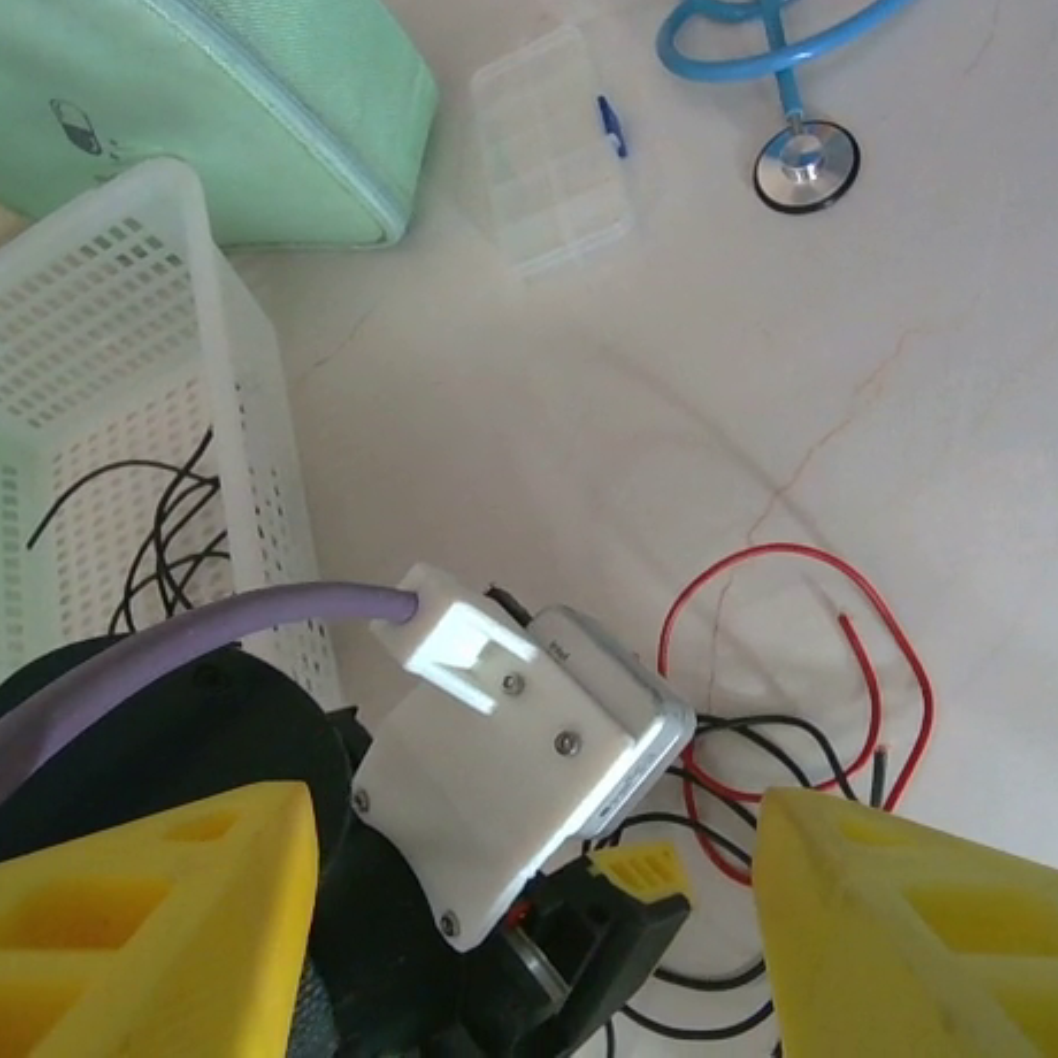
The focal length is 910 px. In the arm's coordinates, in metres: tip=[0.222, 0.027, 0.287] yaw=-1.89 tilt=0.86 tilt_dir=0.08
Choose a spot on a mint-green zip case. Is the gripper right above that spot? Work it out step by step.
Mint-green zip case: at (33, 74)
Where the gripper would land: (833, 804)
Offset right in the picture ≈ -0.288 m
Offset up in the picture ≈ 0.299 m
Picture right, in the arm's axes = (cos(yaw), sin(yaw)) = (cos(-1.89), sin(-1.89)) = (-0.314, -0.949)
Picture up, in the arm's axes = (-sin(yaw), cos(yaw)) = (0.949, -0.314)
Move = offset right × picture right + offset up × picture up = -0.288 × (-0.314, -0.949) + 0.299 × (0.949, -0.314) = (0.374, 0.179) m
Target = tip + move = (0.222, 0.027) + (0.374, 0.179) = (0.596, 0.206) m
Length of the move = √(0.374² + 0.179²) = 0.415 m
Lined up (within 0.02 m)? 0.415 ≥ 0.02, so no
